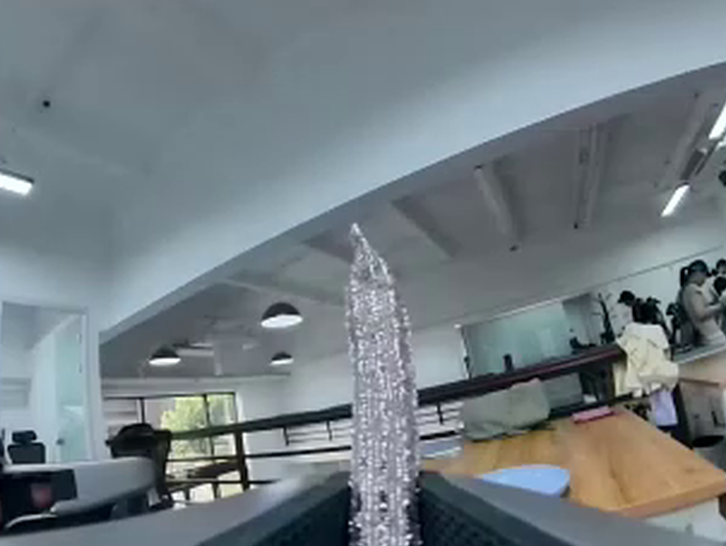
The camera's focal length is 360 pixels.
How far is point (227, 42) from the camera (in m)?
2.268
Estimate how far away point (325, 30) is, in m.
2.372
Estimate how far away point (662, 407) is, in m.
1.256
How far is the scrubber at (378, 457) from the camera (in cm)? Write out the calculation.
Physical span ≈ 1.9 cm
Edges: (352, 458), (419, 457)
Span in pixels = √((419 − 352)² + (458 − 457)²) = 67 px
Depth = focal length × physical span ÷ span in pixels = 360 × 1.9 ÷ 67 = 10.2 cm
